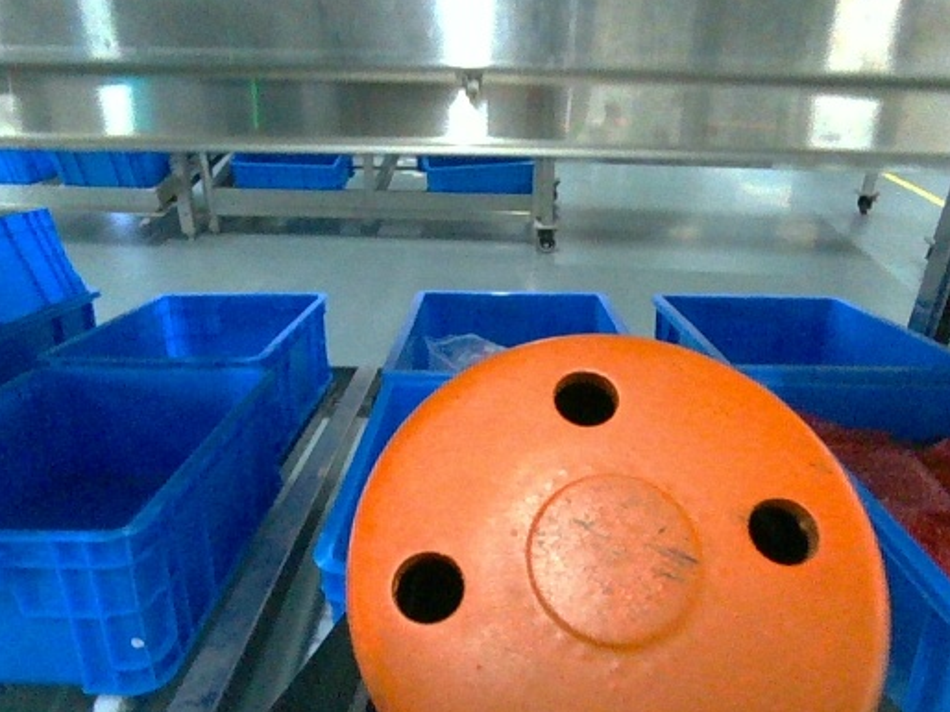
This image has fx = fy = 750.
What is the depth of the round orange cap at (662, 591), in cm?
6.7
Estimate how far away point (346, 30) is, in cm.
27.8
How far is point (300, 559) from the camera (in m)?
0.849
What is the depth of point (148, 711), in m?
0.645
